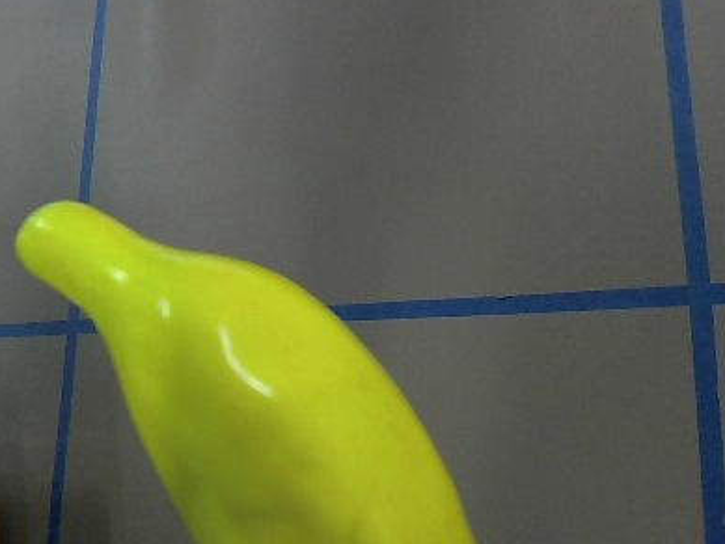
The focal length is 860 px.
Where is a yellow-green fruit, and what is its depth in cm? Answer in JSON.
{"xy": [306, 479], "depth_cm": 11.6}
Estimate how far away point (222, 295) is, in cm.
13.0
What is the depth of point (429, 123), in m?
0.503
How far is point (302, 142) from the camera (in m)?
0.545
